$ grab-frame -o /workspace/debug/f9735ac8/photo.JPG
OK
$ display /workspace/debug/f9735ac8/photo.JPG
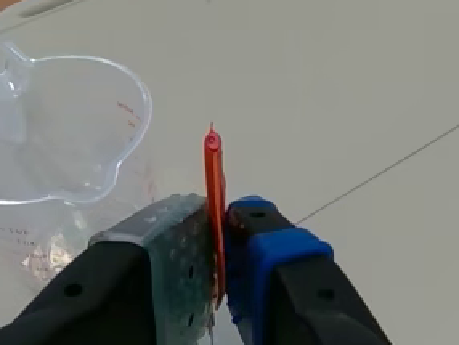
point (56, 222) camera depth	10 inches.
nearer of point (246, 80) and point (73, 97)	Point (73, 97).
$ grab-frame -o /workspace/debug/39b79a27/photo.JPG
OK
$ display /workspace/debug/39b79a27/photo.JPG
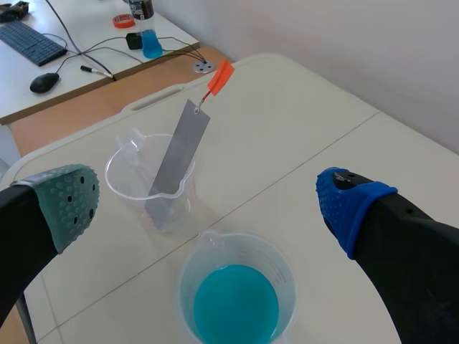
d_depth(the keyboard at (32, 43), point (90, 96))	7 inches.
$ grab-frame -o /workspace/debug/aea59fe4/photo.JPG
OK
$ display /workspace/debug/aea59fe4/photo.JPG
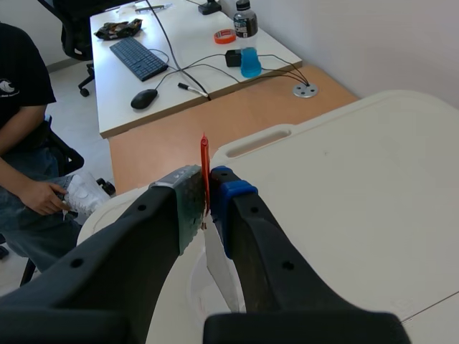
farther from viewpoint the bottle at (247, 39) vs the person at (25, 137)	The person.
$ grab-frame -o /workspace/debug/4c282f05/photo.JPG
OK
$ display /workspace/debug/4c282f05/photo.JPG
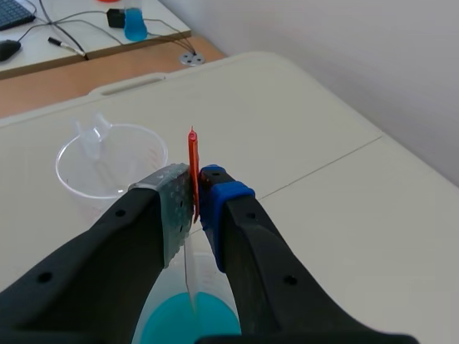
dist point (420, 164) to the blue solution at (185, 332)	15 inches.
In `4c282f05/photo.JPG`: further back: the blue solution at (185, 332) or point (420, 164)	Point (420, 164).
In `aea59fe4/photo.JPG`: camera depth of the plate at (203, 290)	11 inches.
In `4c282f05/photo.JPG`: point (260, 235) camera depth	3 inches.
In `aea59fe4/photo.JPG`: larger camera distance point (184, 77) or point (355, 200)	Point (184, 77).
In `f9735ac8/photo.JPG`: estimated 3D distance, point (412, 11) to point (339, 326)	17 inches.
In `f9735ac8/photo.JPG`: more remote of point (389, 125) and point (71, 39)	Point (71, 39).
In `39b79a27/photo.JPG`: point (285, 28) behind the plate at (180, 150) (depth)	17 inches.
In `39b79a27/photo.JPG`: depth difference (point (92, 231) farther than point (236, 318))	3 inches.
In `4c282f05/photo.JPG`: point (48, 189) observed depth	14 inches.
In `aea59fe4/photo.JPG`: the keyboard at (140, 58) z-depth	44 inches.
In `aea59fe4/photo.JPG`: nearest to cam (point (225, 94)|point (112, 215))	Point (112, 215).
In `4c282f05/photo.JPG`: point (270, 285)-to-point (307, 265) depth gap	11 inches.
